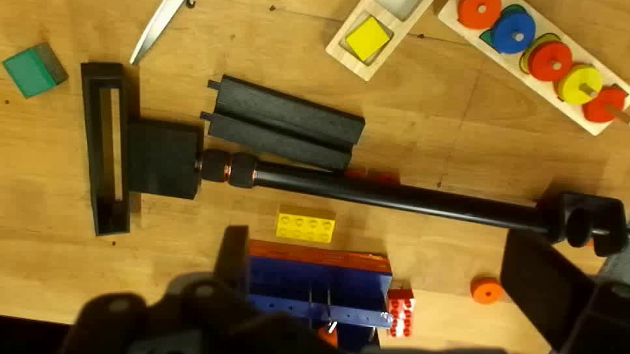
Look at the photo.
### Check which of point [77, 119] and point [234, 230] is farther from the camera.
point [77, 119]

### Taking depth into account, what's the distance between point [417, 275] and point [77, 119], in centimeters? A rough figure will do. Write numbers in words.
forty-four centimetres

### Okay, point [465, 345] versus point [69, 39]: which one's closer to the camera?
point [69, 39]

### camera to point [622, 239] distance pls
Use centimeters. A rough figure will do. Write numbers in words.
fifty centimetres

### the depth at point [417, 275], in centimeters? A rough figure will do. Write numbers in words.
sixty-one centimetres

